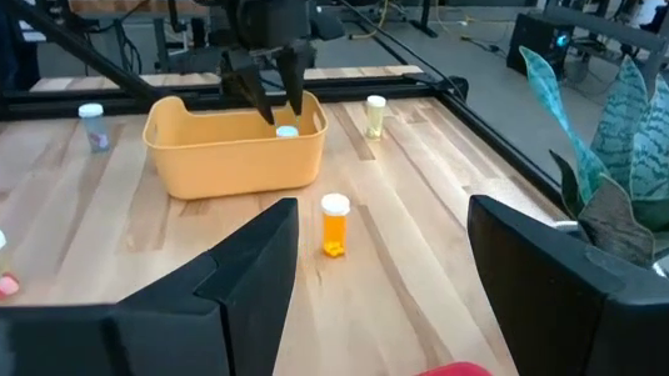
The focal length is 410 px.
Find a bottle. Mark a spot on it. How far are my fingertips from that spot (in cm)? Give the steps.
Where the fingertips would meet: pixel (394, 217), depth ≈ 10.9 cm
Bottle: pixel (90, 111), depth ≈ 52.1 cm
Ahead = object depth − fingertip depth = 52.1 − 10.9 = 41.2 cm
Right of the fingertips ≈ -35.0 cm
Down from the fingertips ≈ -6.5 cm
Distance = √(ahead² + right² + down²) = √(41.2² + (-35.0)² + (-6.5)²) = 54.4 cm
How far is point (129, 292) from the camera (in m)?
0.348
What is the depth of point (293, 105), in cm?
47.9
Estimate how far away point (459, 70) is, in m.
3.543
